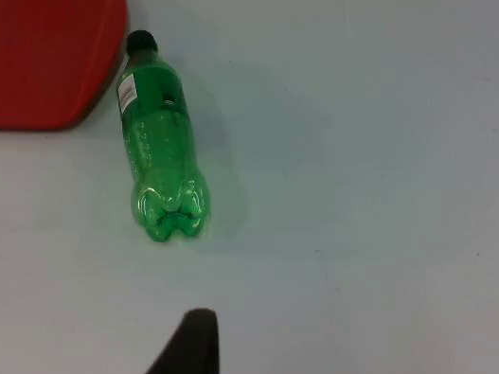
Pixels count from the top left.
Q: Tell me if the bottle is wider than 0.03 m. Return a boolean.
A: True
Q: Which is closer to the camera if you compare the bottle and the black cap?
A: The bottle is closer.
